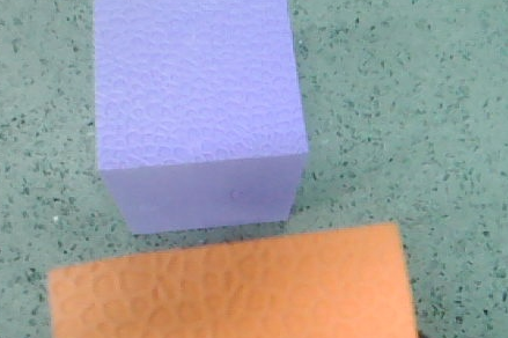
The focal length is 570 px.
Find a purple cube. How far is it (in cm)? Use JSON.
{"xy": [203, 137], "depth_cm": 16.3}
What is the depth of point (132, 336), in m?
0.092
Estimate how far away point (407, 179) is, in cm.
22.5
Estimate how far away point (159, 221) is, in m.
0.205
